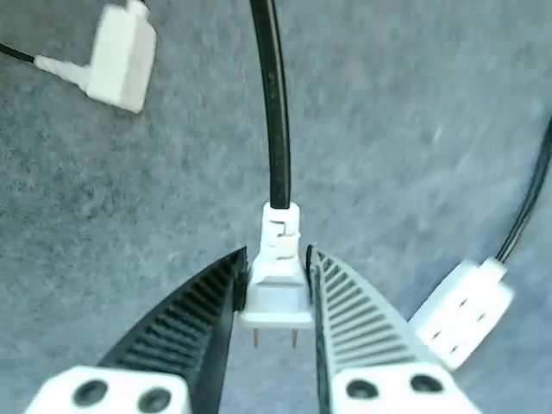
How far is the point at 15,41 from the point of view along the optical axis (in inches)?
9.58

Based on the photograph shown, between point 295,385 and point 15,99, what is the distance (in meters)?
0.252

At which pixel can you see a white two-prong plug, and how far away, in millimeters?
(274,289), 116 millimeters

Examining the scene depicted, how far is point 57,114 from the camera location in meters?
0.245

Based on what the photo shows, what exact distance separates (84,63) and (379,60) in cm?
17.4

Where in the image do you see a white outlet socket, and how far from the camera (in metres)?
(461, 311), 0.207 metres

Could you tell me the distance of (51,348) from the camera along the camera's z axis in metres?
0.263

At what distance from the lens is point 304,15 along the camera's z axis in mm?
212

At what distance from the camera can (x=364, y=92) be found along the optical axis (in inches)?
8.39

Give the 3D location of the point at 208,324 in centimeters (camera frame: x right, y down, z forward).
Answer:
(-1.7, 2.9, 9.5)

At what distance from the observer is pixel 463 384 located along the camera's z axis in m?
0.224

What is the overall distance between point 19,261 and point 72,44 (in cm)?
14.5

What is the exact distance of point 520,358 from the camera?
21.8cm

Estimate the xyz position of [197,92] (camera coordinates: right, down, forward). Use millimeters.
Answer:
(-46, -67, 229)

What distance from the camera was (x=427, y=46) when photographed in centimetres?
20.5

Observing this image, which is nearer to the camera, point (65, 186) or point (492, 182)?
point (492, 182)

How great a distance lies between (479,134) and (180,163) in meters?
0.169
